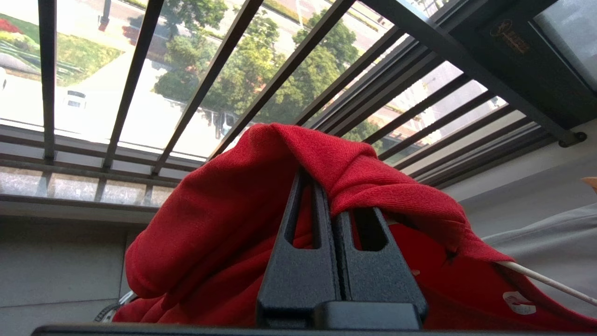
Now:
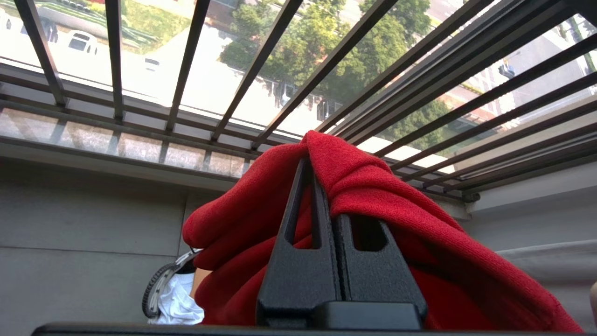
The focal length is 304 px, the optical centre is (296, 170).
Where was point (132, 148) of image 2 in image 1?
[65, 188]
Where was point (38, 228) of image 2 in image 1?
out of view
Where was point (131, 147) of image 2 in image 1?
[64, 187]
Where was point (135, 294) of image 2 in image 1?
out of view
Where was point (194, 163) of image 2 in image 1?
[135, 198]
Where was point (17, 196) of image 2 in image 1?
out of view
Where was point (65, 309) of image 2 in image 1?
out of view
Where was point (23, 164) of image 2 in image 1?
out of view
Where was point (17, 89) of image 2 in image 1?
out of view
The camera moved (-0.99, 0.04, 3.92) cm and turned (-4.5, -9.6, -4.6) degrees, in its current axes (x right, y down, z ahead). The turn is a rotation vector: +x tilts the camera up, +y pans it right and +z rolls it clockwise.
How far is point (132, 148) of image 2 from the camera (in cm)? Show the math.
Same point in image 1: (65, 188)
Lens distortion: small
With the camera's turn undone = (65, 188) rotated by (4.5, 9.6, 4.6) degrees = (137, 149)
Disparity in x = 137 - 132 = 5 px, too small to triangulate
Estimated depth ≈ 92.7 cm
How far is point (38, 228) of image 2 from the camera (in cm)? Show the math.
Same point in image 1: out of view, so can't triangulate
Estimated depth ≈ 98.9 cm
